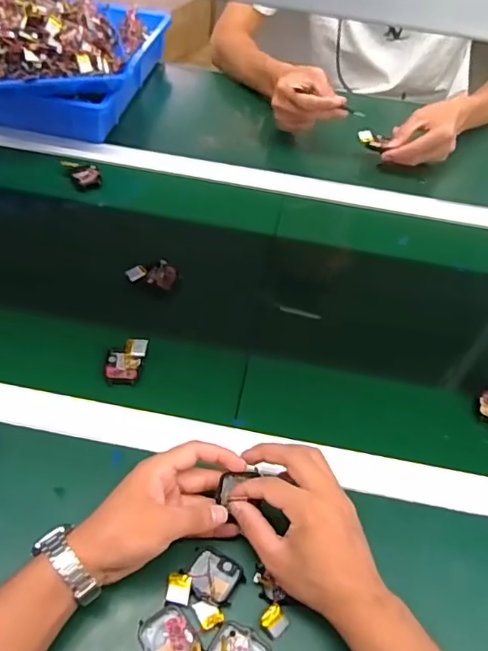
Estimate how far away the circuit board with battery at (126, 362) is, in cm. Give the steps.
Endpoints: (130, 338), (130, 385)
Physical span ≈ 4.8 cm
Apparent span = 385 − 338 = 47 px
Focal length ≈ 540 px
Depth = focal length × physical span ÷ apparent span = 540 × 4.8 ÷ 47 = 55.1 cm
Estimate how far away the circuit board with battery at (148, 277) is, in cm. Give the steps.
Endpoints: (126, 270), (176, 283)
Physical span ≈ 6.2 cm
Apparent span = √((176 − 126)² + (283 − 270)²) = 52 px
Depth = focal length × physical span ÷ apparent span = 540 × 6.2 ÷ 52 = 64.4 cm
